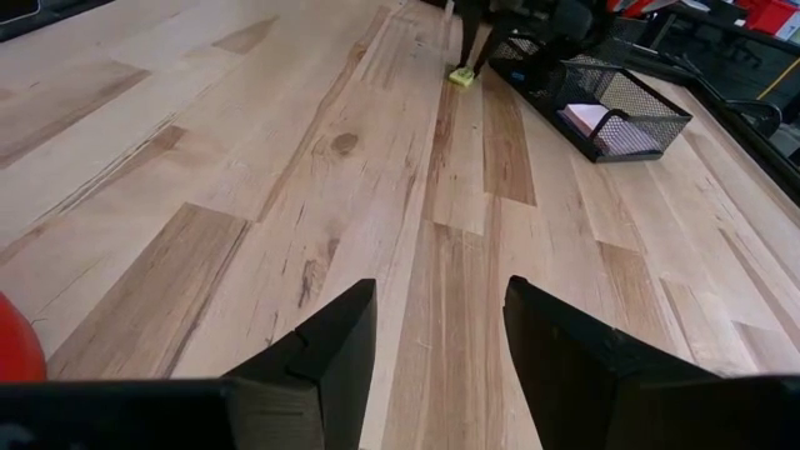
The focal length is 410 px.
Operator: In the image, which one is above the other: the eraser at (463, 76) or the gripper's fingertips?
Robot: the eraser at (463, 76)
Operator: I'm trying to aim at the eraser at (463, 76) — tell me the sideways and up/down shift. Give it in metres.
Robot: 0.049 metres right and 0.053 metres up
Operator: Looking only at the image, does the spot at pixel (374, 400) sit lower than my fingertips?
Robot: yes
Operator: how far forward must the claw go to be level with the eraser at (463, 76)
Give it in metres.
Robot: around 0.379 metres
